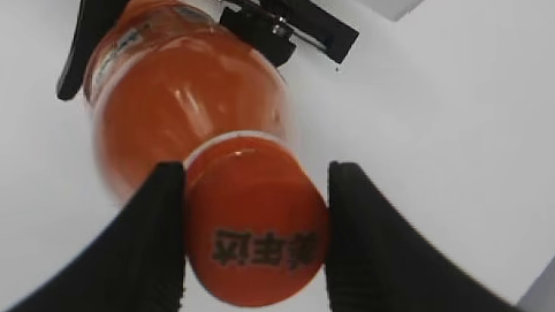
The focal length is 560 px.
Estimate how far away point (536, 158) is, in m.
0.45
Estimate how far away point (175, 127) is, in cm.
14.6
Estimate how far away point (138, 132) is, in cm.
15.0
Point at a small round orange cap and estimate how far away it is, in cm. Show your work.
Position in the image: (255, 212)
Opposite edges: (257, 137), (257, 306)
Size in pixels = 306 - 137 = 169 px
Actual size ≈ 3.3 cm
Depth = focal length · actual size / size in pixels = 560 · 3.3 / 169 = 10.9 cm
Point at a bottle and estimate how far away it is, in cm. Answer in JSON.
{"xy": [177, 91], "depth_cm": 15.1}
